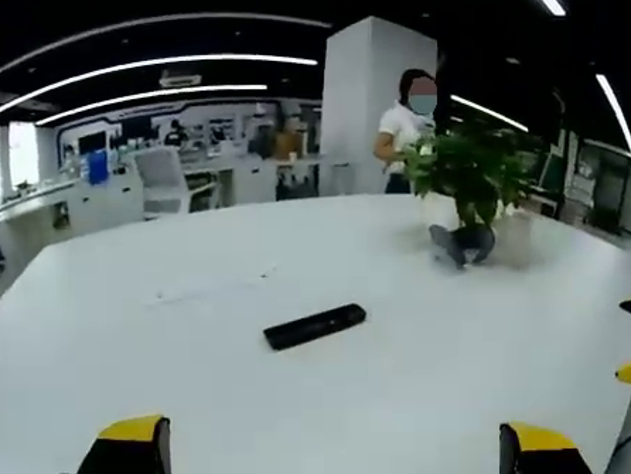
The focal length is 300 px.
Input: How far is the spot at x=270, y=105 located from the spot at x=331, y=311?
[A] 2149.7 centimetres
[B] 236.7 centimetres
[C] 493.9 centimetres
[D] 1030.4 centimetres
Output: C
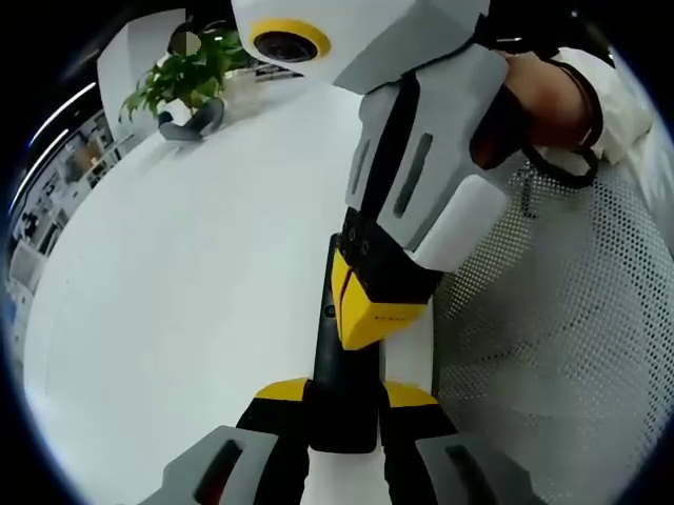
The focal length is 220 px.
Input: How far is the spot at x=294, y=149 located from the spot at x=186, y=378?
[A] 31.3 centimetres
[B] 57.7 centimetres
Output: A
